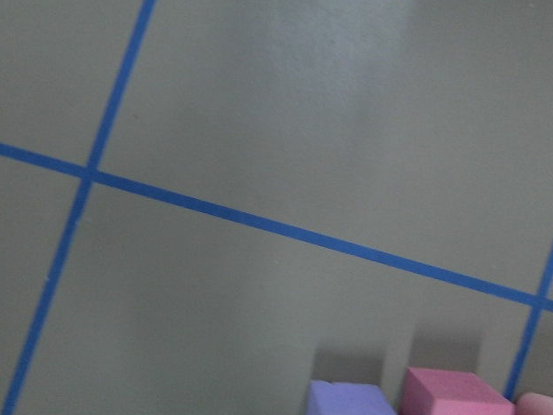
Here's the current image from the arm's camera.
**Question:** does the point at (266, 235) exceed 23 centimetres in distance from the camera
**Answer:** yes

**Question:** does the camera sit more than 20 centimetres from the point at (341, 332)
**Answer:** yes

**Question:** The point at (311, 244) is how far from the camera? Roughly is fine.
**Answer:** 35 centimetres

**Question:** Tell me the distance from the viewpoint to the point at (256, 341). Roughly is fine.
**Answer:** 35 centimetres

